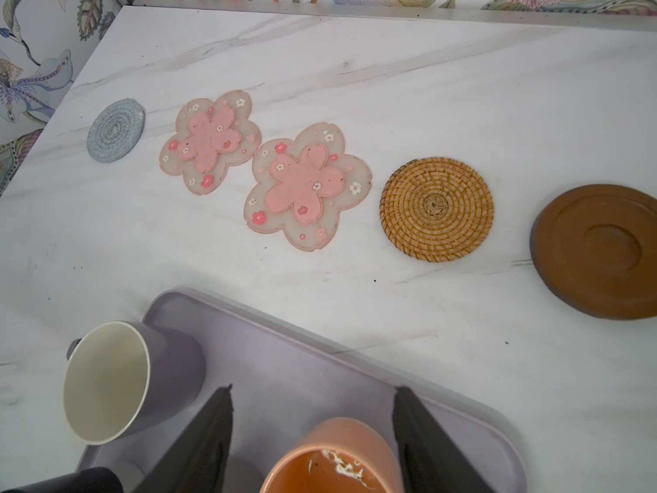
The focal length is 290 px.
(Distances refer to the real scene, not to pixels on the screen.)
distance the spot at pixel (164, 155) to the spot at pixel (149, 118) = 81 millimetres
the spot at pixel (149, 118) camera depth = 441 millimetres
the peach cup at (333, 468) depth (from camera) = 251 millimetres
camera range to the spot at pixel (45, 422) = 328 millimetres
